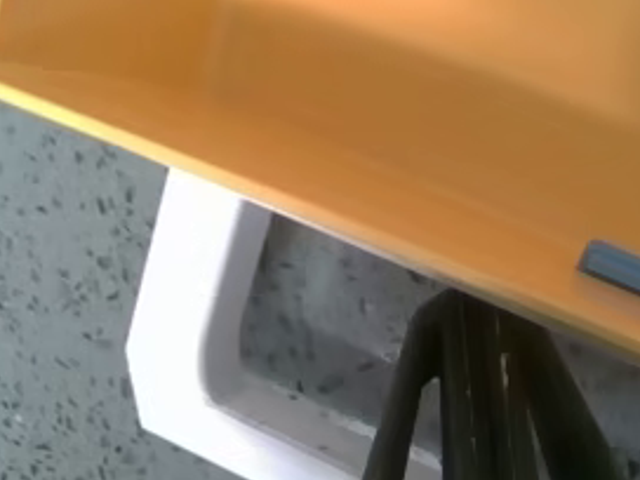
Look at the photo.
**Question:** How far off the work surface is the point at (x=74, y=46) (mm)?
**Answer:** ~37 mm

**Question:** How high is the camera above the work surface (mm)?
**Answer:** ~150 mm

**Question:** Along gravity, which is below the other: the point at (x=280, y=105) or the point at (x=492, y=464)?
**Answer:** The point at (x=280, y=105)

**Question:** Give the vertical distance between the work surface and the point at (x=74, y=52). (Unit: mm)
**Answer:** ~37 mm

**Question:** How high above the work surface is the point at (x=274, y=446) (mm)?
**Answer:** ~28 mm

